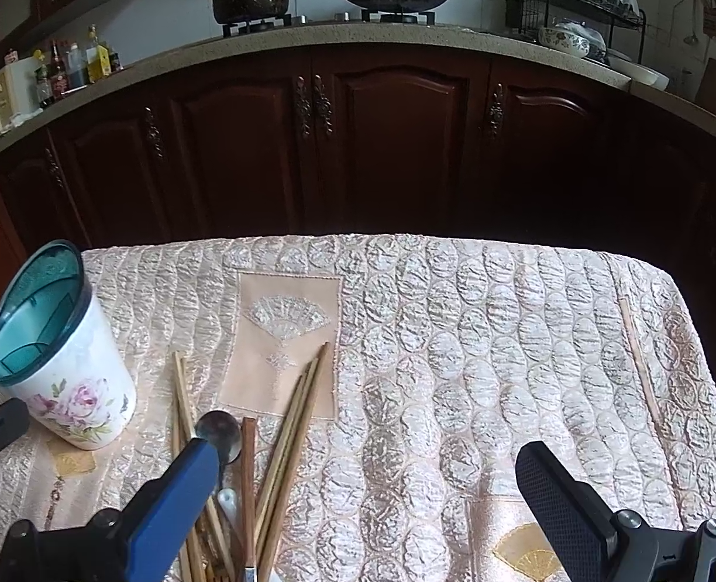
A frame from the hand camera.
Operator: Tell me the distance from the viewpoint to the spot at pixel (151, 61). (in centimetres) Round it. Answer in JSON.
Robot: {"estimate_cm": 62}
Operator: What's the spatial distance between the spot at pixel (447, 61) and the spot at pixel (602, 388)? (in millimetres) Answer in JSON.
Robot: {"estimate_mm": 729}
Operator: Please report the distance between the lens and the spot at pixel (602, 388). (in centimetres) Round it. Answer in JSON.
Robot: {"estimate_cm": 26}
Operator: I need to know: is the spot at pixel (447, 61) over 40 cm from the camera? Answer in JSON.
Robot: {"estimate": true}
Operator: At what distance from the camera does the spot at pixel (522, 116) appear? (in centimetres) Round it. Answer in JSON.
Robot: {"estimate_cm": 74}
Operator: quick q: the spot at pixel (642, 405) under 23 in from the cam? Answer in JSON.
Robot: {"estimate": true}
